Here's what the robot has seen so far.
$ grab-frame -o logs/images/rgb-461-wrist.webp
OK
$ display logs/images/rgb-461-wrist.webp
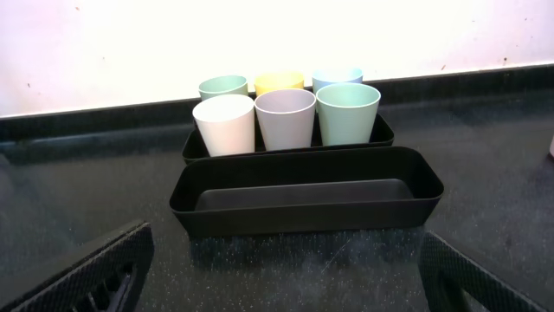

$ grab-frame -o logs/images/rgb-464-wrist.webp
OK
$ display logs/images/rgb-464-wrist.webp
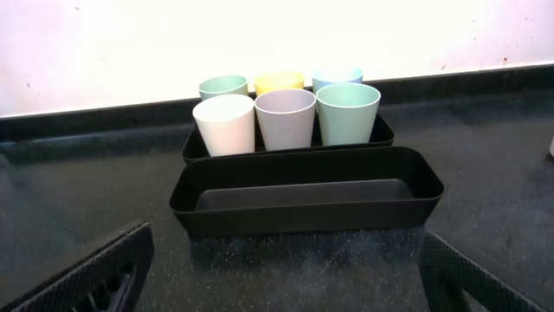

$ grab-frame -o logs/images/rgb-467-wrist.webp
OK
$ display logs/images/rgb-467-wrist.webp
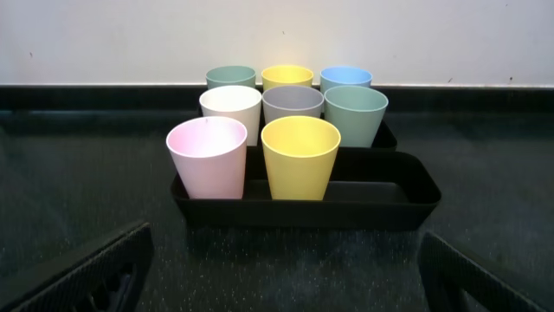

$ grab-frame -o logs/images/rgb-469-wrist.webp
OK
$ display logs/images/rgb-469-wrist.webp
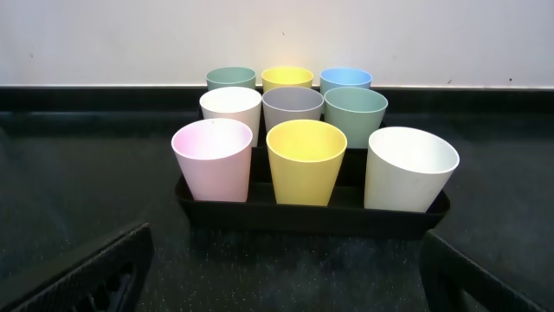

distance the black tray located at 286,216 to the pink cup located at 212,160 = 8.8 cm.
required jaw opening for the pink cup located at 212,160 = 7.0 cm.
